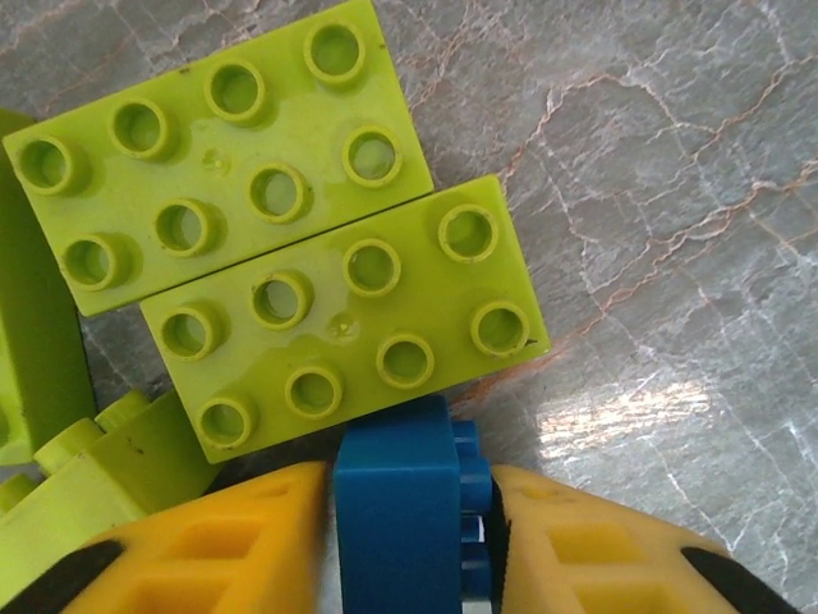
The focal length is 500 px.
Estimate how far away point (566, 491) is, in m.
0.078
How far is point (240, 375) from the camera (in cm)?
8.5
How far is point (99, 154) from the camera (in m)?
0.080
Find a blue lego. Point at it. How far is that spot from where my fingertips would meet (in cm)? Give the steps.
Where the fingertips would meet: pixel (409, 494), depth ~ 9.4 cm
Blue lego: pixel (391, 505), depth ~ 7.6 cm
Forward = object depth - fingertip depth = 7.6 - 9.4 = -1.8 cm
Right of the fingertips ~ -0.3 cm
Down from the fingertips ~ -0.5 cm
Total distance = sqrt(forward**2 + right**2 + down**2) = sqrt((-1.8)**2 + (-0.3)**2 + (-0.5)**2) = 1.9 cm
